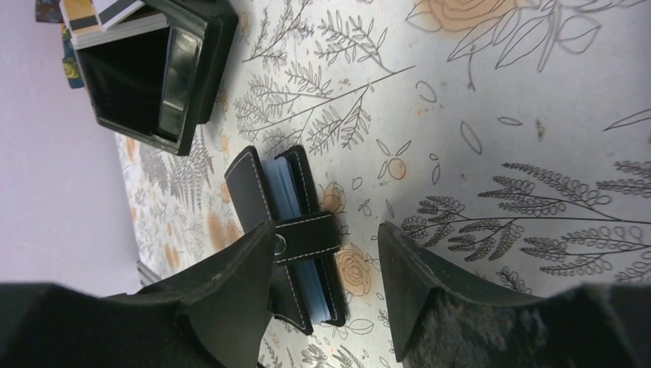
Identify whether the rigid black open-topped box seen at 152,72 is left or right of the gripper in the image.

left

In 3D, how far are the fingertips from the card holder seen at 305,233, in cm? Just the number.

2.0

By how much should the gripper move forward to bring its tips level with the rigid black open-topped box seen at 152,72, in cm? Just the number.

19.8

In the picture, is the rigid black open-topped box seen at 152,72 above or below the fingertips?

above

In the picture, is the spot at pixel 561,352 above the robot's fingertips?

no

